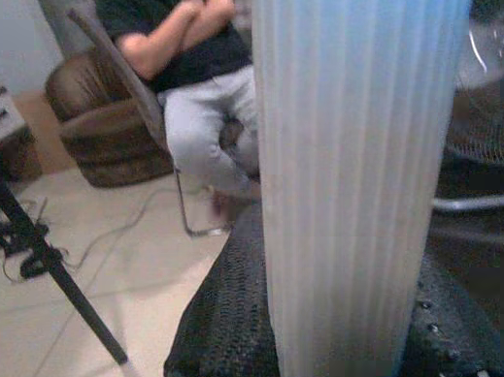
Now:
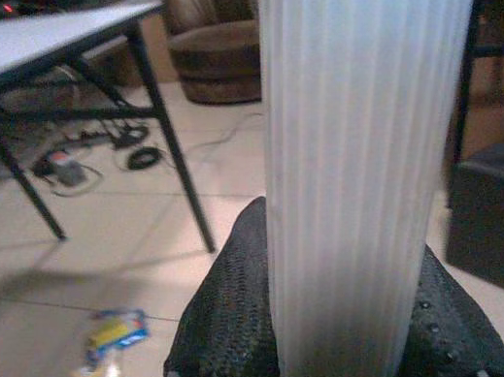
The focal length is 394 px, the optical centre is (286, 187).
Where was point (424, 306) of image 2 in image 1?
on the gripper
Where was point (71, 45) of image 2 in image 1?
out of view
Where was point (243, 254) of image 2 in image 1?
on the gripper
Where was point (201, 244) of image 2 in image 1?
[112, 357]
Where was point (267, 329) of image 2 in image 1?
on the gripper
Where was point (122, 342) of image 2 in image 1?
out of view
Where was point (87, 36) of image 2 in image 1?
out of view
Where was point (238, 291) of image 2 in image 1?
on the gripper
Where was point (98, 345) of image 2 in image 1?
out of view
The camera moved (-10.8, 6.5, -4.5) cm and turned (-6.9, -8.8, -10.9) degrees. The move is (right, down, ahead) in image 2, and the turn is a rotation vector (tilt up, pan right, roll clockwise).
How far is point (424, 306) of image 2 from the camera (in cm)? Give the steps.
Same point in image 1: it moves with the camera, so can't triangulate
Depth ≈ 6.2 cm
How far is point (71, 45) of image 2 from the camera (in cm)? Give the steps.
Same point in image 1: out of view, so can't triangulate
Depth ≈ 67.3 cm
